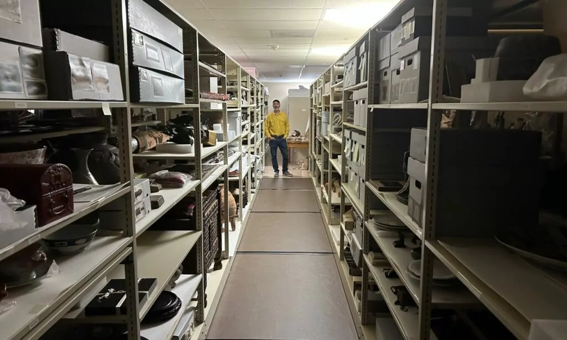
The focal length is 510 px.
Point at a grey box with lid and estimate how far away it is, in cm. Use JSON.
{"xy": [480, 181], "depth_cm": 213.0}
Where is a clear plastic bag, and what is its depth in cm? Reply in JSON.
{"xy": [170, 178], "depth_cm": 310.7}
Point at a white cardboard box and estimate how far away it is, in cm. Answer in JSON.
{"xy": [494, 92], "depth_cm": 169.7}
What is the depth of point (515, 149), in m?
2.140
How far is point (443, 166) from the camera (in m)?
2.129
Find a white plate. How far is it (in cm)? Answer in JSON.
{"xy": [436, 270], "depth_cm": 250.4}
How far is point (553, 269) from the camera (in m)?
1.791
